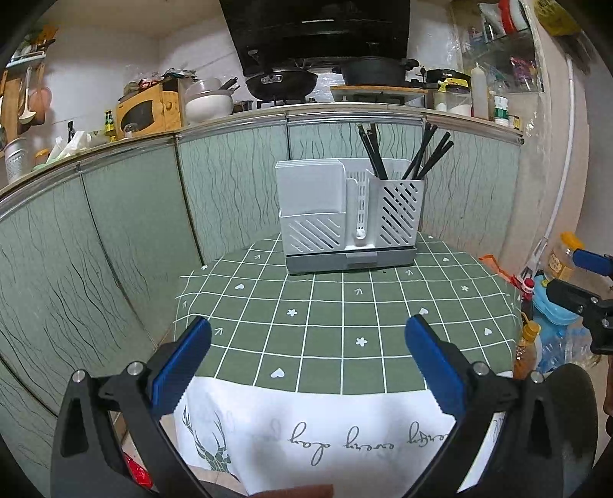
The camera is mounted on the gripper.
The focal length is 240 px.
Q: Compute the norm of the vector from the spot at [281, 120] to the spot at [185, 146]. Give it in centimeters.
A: 39.1
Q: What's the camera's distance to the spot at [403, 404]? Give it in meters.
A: 0.195
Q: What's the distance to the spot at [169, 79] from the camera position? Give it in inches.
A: 29.7
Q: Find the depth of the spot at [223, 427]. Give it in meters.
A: 0.185
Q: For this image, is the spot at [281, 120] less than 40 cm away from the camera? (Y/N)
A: N
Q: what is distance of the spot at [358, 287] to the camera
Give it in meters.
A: 0.370
